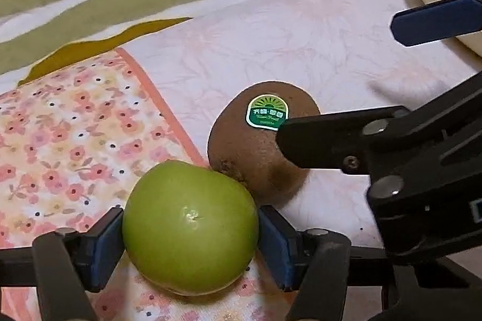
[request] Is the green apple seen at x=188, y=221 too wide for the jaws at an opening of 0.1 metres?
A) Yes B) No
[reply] B
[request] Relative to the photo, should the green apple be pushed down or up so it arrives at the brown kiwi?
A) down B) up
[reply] B
